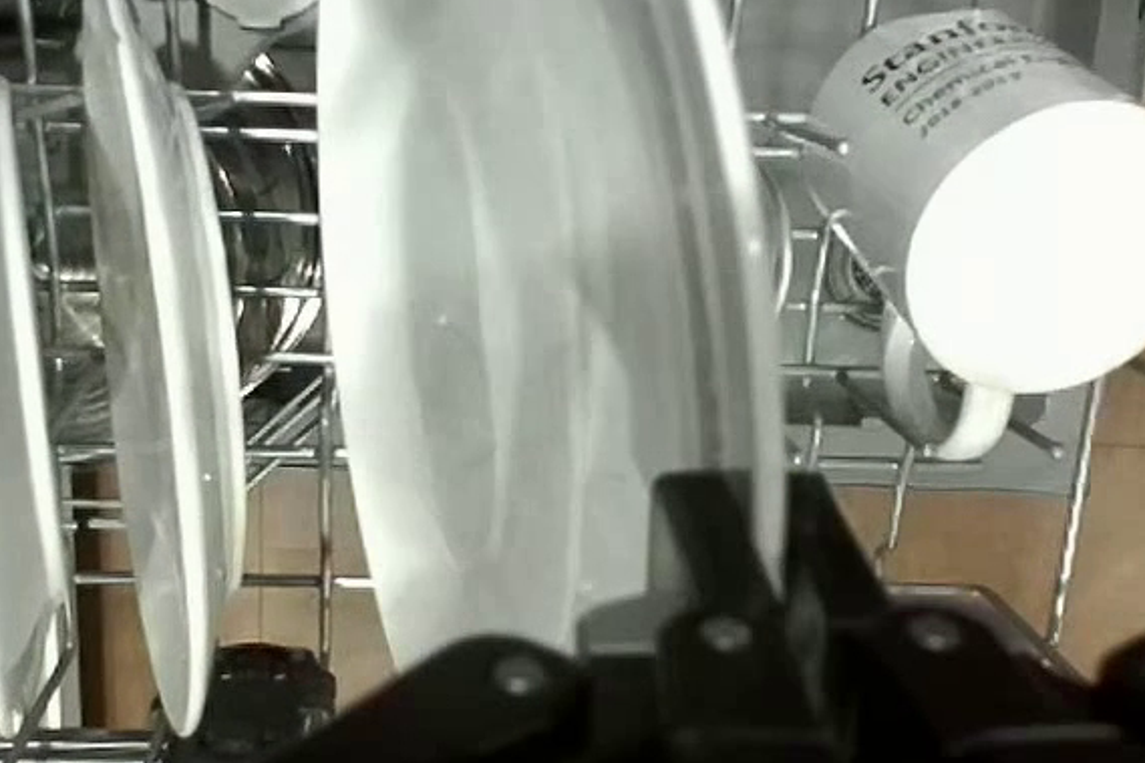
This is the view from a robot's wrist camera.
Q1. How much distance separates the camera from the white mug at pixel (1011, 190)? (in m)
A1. 0.369

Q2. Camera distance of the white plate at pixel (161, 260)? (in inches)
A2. 11.5

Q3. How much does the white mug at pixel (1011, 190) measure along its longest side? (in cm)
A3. 11.9

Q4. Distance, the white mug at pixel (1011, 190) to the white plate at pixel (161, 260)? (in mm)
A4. 212

